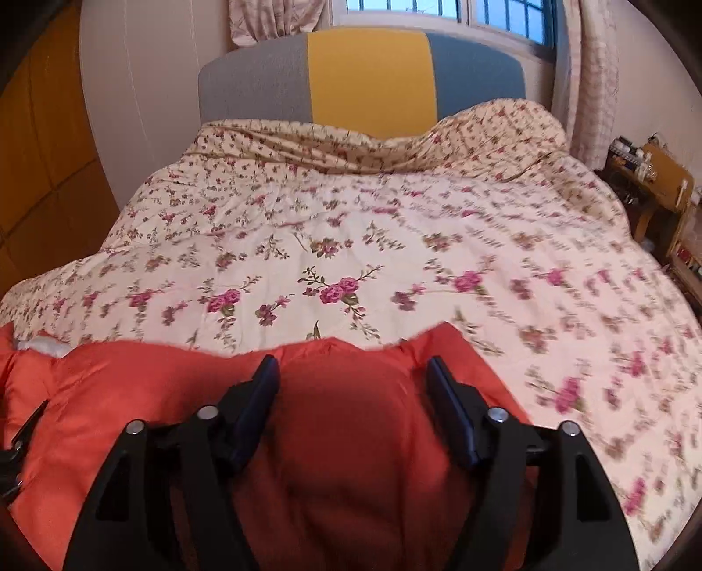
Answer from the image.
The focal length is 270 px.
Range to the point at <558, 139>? Approximately 58.0 cm.
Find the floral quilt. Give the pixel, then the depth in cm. <351, 229>, 25.3 cm
